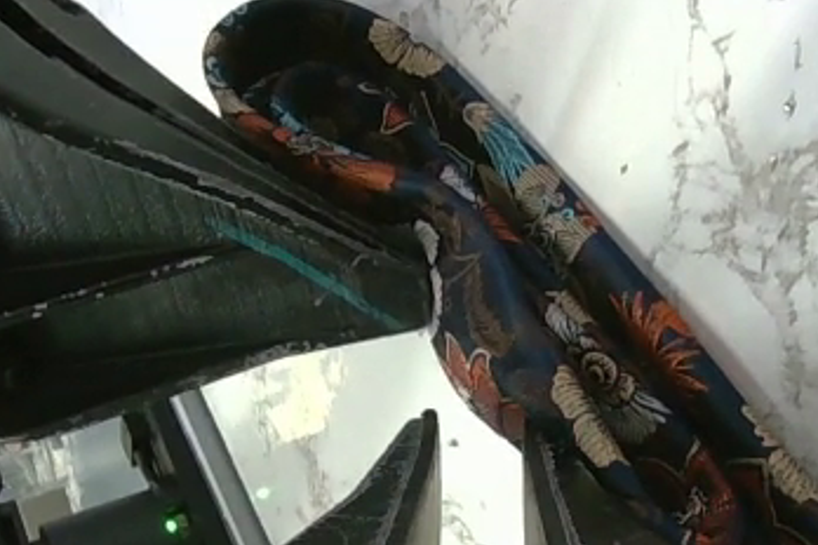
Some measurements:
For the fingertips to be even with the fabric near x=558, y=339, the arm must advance 7 millimetres.
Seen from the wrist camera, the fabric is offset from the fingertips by 12 millimetres to the right.
